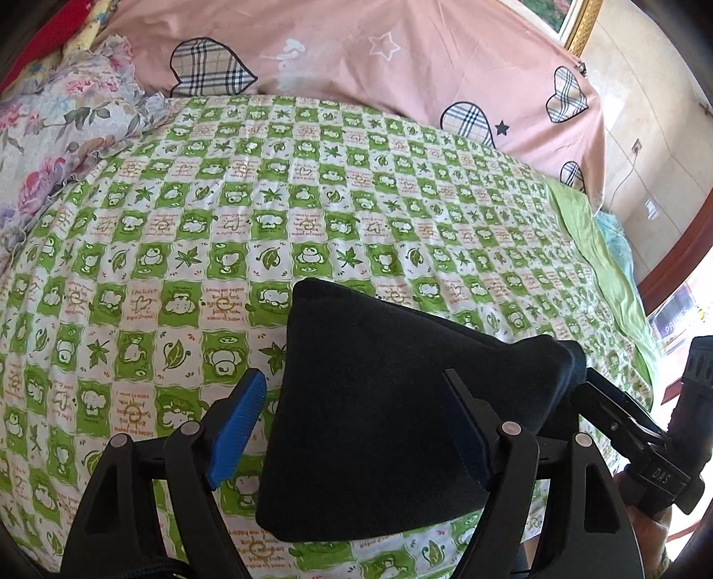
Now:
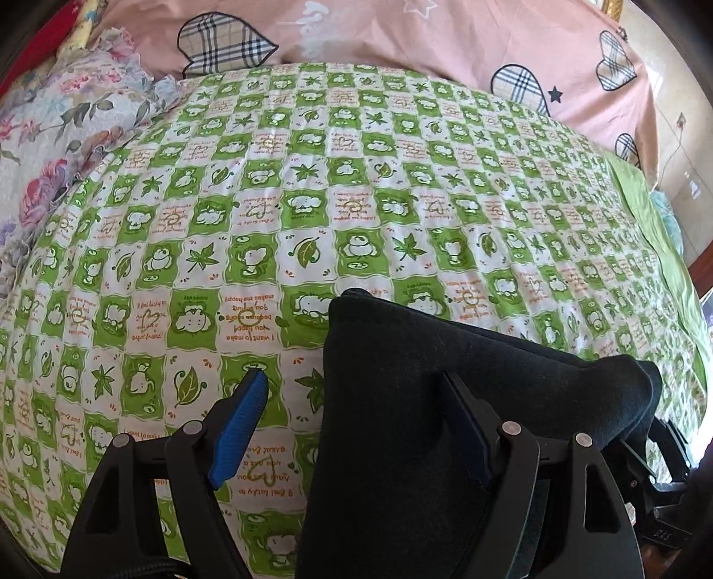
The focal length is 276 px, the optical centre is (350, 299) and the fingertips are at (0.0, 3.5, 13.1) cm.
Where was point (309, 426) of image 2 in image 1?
[269, 384]
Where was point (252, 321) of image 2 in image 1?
[227, 307]
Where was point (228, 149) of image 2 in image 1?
[209, 171]
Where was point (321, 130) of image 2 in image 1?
[286, 160]
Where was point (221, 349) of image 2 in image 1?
[203, 327]
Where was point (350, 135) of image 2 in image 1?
[309, 165]
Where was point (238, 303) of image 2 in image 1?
[216, 293]
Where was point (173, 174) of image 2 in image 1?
[162, 187]
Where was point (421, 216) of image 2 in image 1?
[361, 234]
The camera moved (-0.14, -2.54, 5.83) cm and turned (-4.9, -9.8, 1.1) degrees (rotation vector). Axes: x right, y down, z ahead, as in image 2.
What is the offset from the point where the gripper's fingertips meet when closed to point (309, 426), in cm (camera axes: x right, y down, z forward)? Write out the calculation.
In image 1: (269, 384)
Lens distortion: small
With the camera's turn undone = (269, 384) rotated by (4.9, 9.8, -1.1) degrees = (321, 357)
Parallax in y = 357 - 426 = -69 px
Pixels from centre = 357 - 299 = 58 px
Depth = (focal length · move down - pixels from centre · move ahead) / parallax = (276 · (-2.54) - 58 · 5.83) / (-69) = (-701.04 - 338.14) / (-69) = -1039.18 / (-69) = 15.1 cm
Right of the camera ≈ -2.4 cm
Down from the camera ≈ 7.6 cm
Offset = (right, down, depth) - fingertips = (-2.4, 7.6, 15.1) - (0.0, 3.5, 13.1) = (-2.4, 4.1, 2.0) cm
If I closed now, would that point be between the fingertips? no
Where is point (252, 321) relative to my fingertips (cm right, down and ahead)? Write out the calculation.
In image 1: (227, 307)
Lens distortion: small
With the camera's turn undone = (227, 307) rotated by (4.9, 9.8, -1.1) degrees = (280, 285)
Parallax in y = 285 - 321 = -36 px
Pixels from centre = 285 - 299 = -14 px
Depth = (focal length · move down - pixels from centre · move ahead) / parallax = (276 · (-2.54) - (-14) · 5.83) / (-36) = (-701.04 - (-81.62)) / (-36) = -619.42 / (-36) = 17.2 cm
Right of the camera ≈ -6.4 cm
Down from the camera ≈ 1.4 cm
Offset = (right, down, depth) - fingertips = (-6.4, 1.4, 17.2) - (0.0, 3.5, 13.1) = (-6.4, -2.1, 4.1) cm
If I closed now, would that point be between the fingertips? no
